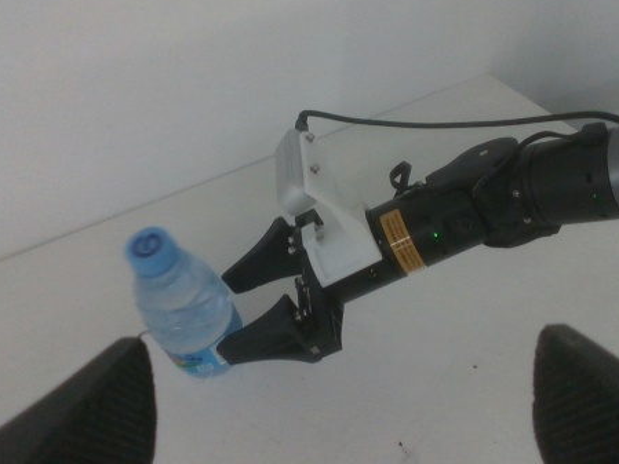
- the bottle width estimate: 2.6 inches
